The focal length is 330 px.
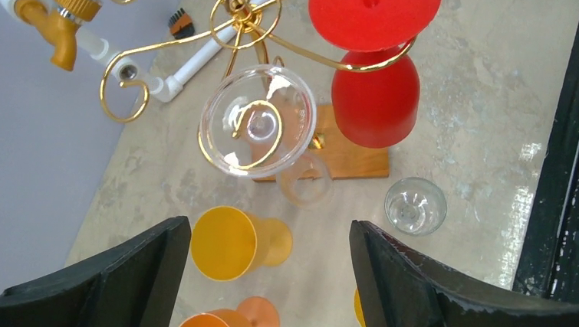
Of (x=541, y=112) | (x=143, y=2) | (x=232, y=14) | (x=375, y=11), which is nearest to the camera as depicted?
(x=375, y=11)

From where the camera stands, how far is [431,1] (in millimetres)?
180

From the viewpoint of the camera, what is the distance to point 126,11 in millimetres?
591

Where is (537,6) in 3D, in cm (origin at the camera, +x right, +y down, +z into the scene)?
(38.1, -24.1, 50.5)

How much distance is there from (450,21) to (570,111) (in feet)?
0.713

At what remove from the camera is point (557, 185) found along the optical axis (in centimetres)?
44.4

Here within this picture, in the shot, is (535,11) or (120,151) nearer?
(535,11)

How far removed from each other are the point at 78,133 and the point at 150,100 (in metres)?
0.143

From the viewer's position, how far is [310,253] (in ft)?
1.657

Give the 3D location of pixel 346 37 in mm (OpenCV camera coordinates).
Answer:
(32, -72, 189)

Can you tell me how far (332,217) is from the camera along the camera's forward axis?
0.509 meters

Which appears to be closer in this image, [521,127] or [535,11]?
[521,127]

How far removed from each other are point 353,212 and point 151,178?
373mm

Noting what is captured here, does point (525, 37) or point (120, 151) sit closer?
point (525, 37)

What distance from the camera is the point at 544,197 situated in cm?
44.5

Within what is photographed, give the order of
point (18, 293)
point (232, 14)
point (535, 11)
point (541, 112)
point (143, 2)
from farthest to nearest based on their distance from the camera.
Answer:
point (143, 2), point (535, 11), point (541, 112), point (232, 14), point (18, 293)

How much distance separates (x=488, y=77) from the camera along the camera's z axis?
19.60 inches

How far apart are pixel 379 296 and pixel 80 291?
0.239 feet

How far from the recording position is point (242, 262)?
0.384m

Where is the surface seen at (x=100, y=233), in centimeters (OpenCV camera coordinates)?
(-35.3, 13.1, 60.8)

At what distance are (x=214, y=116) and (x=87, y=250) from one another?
562mm

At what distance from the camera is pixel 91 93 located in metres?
0.574

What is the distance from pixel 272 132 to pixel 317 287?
0.369 metres
